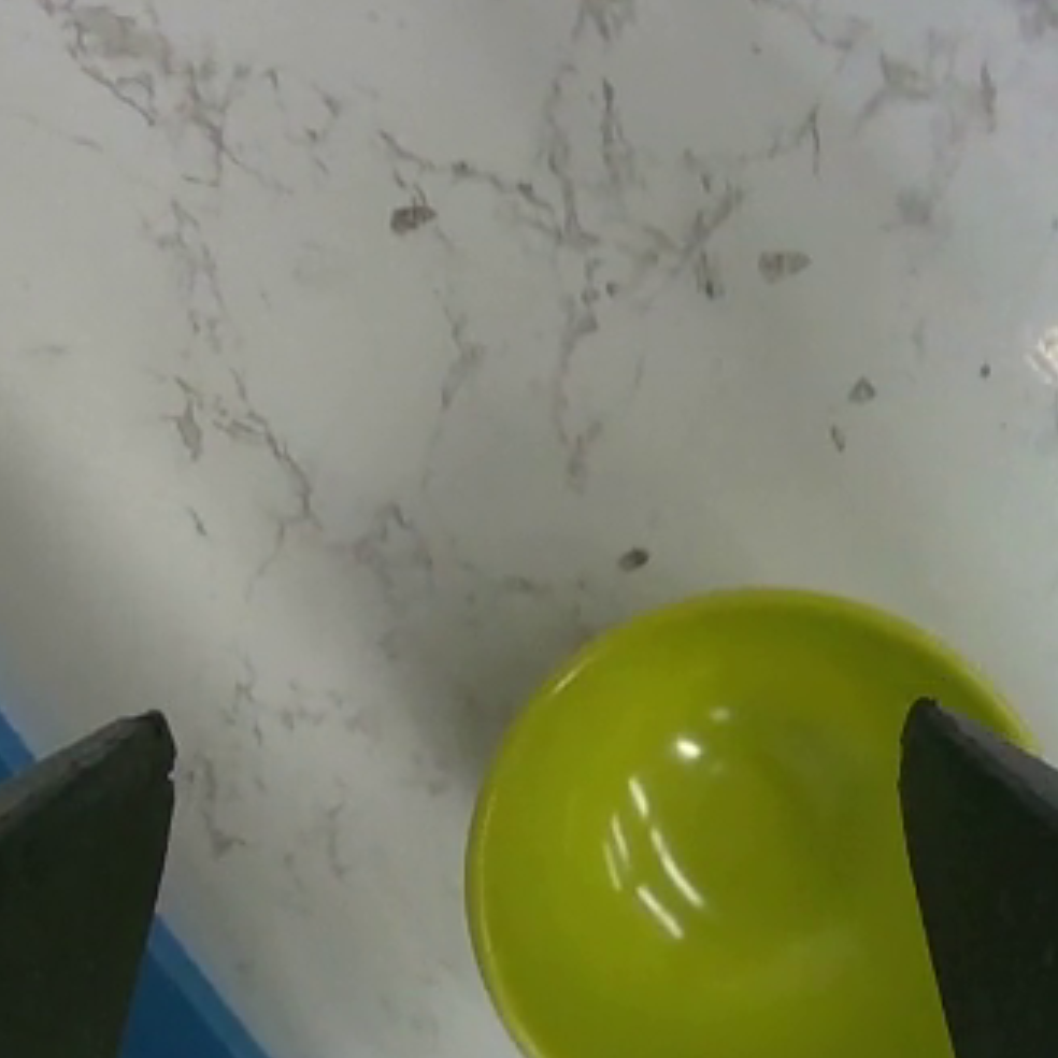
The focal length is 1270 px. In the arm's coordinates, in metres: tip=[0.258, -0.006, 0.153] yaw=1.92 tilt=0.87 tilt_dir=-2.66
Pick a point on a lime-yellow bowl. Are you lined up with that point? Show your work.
Lime-yellow bowl: at (691, 898)
Going straight down, the gripper lands at: (610, 671)
Offset right in the picture: about 0.013 m
Offset up in the picture: about -0.052 m
Picture right, in the arm's axes = (cos(yaw), sin(yaw)) = (cos(1.92), sin(1.92)) = (-0.342, 0.940)
Picture up, in the arm's axes = (-sin(yaw), cos(yaw)) = (-0.940, -0.342)
Move = offset right * picture right + offset up * picture up = 0.013 * (-0.342, 0.940) + (-0.052) * (-0.940, -0.342) = (0.044, 0.030) m
Target = tip + move = (0.258, -0.006) + (0.044, 0.030) = (0.302, 0.024) m
Distance to move = sqrt(0.044^2 + 0.030^2) = 0.053 m
Lined up (within 0.02 m)? 0.053 >= 0.02, so no
